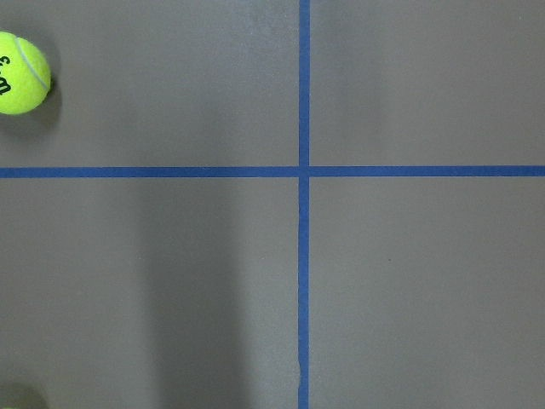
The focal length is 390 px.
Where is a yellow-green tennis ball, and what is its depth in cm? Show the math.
Position in the image: (25, 74)
Edges: (25, 40), (25, 112)
Apparent size = 112 - 40 = 72 px
Actual size ~ 5.9 cm
Distance from the camera = focal length * actual size / apparent size = 390 * 5.9 / 72 = 32.0 cm
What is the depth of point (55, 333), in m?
0.381
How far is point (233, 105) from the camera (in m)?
0.374
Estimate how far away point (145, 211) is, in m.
0.378
